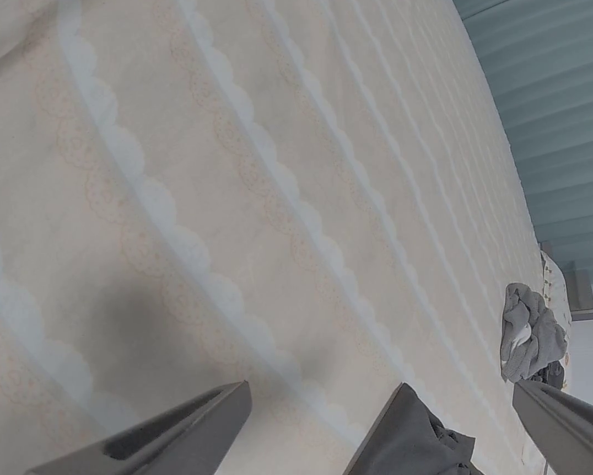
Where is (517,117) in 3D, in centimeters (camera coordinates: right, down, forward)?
(105.1, -62.6, 107.6)

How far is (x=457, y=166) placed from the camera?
406mm

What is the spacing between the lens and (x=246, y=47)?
18.4 centimetres

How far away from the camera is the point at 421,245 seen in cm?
28.6

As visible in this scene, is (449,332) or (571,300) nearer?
(449,332)

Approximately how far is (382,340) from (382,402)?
0.053 metres

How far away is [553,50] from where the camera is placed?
80.7 cm

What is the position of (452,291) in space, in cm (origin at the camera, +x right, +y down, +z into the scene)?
(19.4, 6.9, 31.9)

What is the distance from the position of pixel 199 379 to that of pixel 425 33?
0.615 meters

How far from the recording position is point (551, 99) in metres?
0.918

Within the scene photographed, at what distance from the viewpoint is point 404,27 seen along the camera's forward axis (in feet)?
1.221

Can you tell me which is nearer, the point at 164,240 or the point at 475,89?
the point at 164,240

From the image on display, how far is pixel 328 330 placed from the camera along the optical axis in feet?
0.621

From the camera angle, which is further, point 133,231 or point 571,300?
point 571,300

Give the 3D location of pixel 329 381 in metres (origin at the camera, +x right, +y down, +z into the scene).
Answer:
(0.018, 0.097, 0.180)

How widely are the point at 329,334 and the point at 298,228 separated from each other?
74mm

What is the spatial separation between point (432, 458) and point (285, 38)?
0.367 meters

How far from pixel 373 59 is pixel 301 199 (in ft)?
0.711

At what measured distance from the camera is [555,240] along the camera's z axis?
1214 millimetres

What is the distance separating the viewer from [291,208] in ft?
0.622

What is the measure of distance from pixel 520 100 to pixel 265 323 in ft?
5.098

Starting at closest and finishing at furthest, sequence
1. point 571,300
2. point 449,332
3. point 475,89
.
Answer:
point 449,332 → point 475,89 → point 571,300

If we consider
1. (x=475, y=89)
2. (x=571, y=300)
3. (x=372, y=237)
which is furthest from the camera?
(x=571, y=300)
